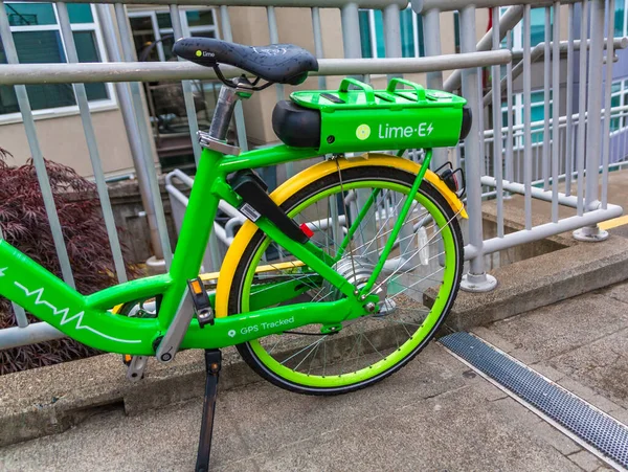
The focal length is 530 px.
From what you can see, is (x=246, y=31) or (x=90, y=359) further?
(x=246, y=31)

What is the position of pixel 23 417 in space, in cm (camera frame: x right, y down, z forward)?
(-111, 69, 203)

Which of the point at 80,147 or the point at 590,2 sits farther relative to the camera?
the point at 80,147

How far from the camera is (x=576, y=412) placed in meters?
2.00

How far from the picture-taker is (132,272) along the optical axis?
14.1ft

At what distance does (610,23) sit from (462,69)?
3.88 feet

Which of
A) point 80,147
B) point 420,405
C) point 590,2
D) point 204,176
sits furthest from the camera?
point 80,147

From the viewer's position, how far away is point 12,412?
2.02 meters

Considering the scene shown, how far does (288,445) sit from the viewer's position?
1.96m

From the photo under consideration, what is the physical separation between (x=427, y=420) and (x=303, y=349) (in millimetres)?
623

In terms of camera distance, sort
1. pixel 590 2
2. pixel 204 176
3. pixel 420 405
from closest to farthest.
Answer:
pixel 204 176
pixel 420 405
pixel 590 2

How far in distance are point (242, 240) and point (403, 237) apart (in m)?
1.08

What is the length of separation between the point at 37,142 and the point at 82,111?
208 millimetres

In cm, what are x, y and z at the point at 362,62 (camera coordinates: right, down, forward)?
(21, -74, 225)

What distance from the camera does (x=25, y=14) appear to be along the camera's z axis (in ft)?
29.6

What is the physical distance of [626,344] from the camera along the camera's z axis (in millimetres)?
2424

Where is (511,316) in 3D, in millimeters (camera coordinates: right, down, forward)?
(1023, 418, 2742)

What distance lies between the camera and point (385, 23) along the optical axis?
8.00ft

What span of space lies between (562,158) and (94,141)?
676 centimetres

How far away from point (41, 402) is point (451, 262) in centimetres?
176

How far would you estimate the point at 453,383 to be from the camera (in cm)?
225

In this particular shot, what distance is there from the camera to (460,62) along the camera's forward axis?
2375 mm

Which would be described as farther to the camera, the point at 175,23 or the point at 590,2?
the point at 590,2
